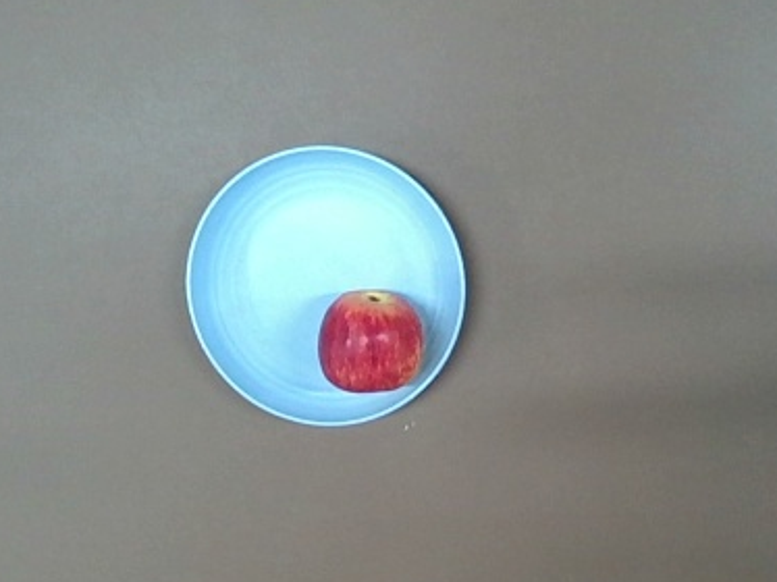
the blue plate at (314, 223) broader than 0.098 metres
True or false?
Answer:
True.
the depth at the red apple?
Answer:
Around 0.536 metres.
Give your best guess for how wide the red apple is.
Answer:
Around 0.070 metres.
